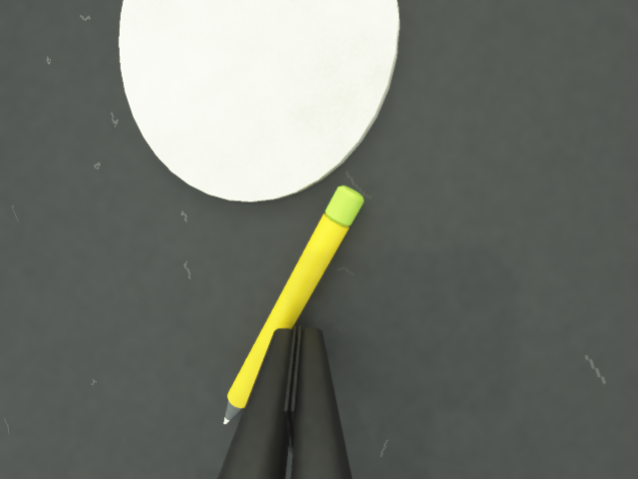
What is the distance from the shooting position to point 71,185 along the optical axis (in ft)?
0.422

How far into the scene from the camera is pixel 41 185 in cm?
13.4

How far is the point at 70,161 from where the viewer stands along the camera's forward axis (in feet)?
0.416

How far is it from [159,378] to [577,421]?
13.9cm

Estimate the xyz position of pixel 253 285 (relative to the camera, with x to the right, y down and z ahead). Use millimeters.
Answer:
(-22, 16, 112)

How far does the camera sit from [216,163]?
103 mm

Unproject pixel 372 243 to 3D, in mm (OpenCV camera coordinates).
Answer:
(16, 1, 97)

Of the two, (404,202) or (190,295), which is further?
(190,295)

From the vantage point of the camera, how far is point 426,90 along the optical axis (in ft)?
0.282

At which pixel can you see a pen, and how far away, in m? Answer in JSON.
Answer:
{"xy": [297, 288], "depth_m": 0.098}

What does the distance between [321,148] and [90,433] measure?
165 millimetres

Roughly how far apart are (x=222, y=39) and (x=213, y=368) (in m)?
0.109

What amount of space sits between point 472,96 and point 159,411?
15.7cm

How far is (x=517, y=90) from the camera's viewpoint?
3.15 inches

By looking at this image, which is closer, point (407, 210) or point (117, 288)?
point (407, 210)

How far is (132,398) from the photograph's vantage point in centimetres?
13.9

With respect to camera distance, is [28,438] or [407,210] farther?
[28,438]

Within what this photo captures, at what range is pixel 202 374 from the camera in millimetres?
125

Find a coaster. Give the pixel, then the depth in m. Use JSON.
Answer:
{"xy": [256, 87], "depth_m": 0.095}
